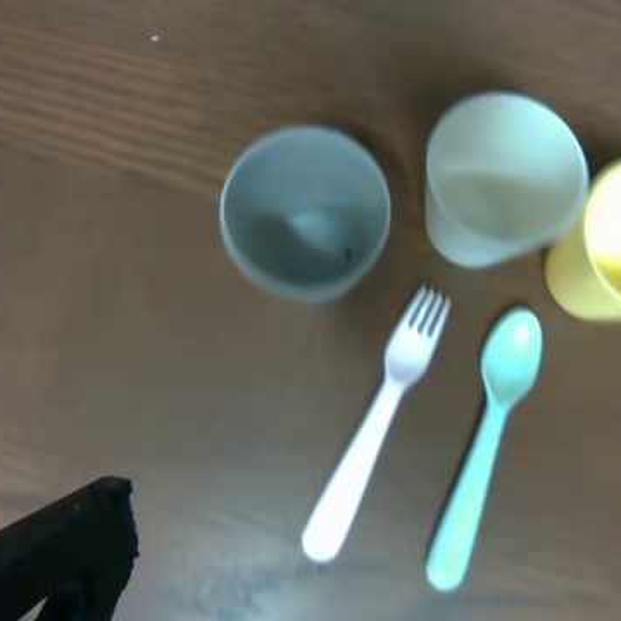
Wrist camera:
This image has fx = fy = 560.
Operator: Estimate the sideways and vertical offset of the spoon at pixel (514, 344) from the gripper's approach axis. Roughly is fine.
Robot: The gripper should go 7 cm to the right and 9 cm down.
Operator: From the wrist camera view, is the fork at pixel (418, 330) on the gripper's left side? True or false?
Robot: False.
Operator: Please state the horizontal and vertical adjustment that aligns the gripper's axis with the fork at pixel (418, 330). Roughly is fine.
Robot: To center the fork at pixel (418, 330) on the tool axis, the gripper moves 1 cm to the right and 8 cm down.
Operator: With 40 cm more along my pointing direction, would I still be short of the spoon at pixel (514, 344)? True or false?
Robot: False.
